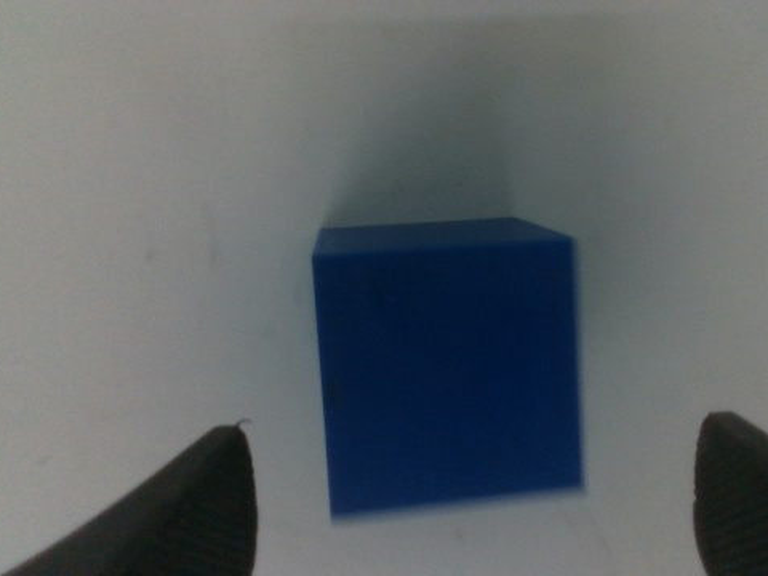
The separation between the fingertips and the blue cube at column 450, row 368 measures 24 mm.
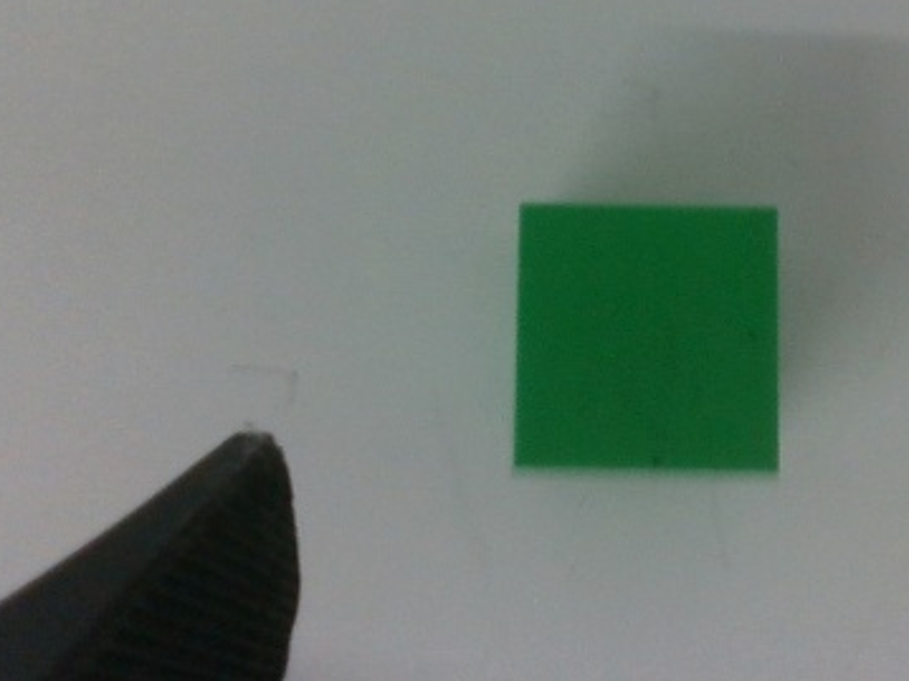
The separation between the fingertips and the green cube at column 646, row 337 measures 98 mm.
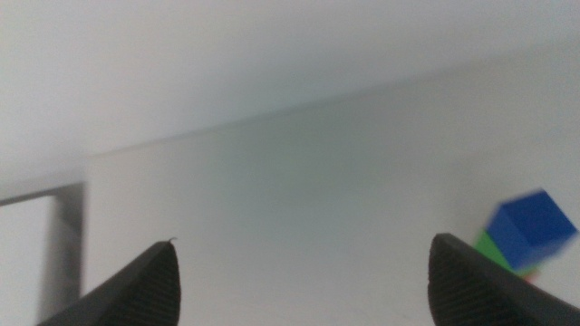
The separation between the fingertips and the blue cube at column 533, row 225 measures 340 mm.
